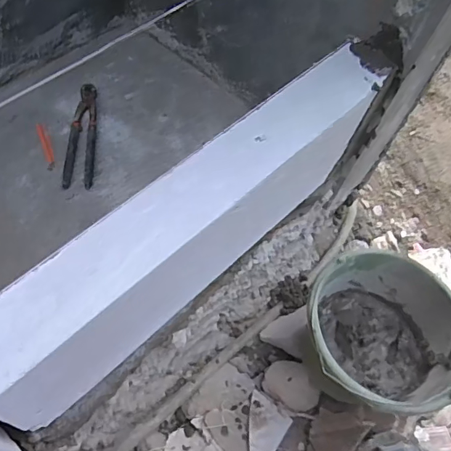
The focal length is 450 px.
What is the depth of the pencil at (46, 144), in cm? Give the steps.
Edges: (40, 124), (53, 168)
True size across the view ≈ 7.8 cm
Size in the image = √((53 − 40)² + (168 − 124)²) = 46 px
Distance from the camera = focal length × true size / size in the image = 450 × 7.8 / 46 = 76.3 cm
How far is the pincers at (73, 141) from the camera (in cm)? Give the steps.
Edges: (94, 85), (84, 187)
True size across the view ≈ 17.7 cm
Size in the image = √((94 − 84)² + (187 − 85)²) = 102 px
Distance from the camera = focal length × true size / size in the image = 450 × 17.7 / 102 = 78.1 cm
